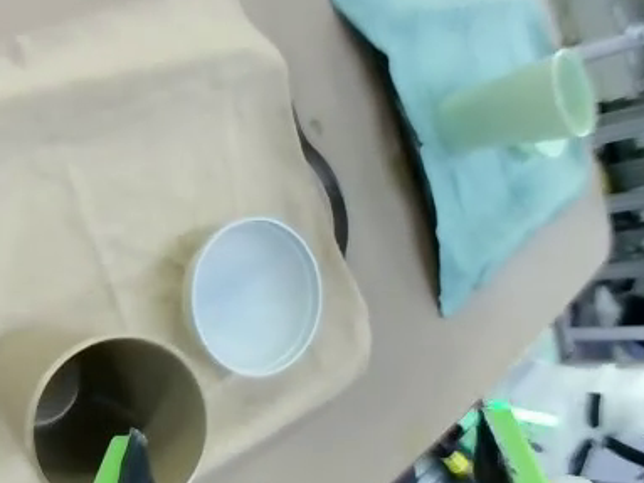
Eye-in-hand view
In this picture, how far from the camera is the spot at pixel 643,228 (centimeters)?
230.7 cm
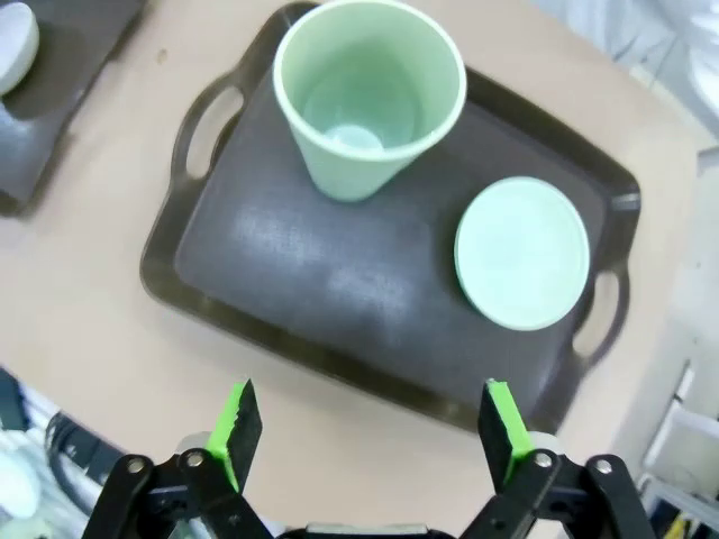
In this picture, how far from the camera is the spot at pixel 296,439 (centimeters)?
33.2 cm
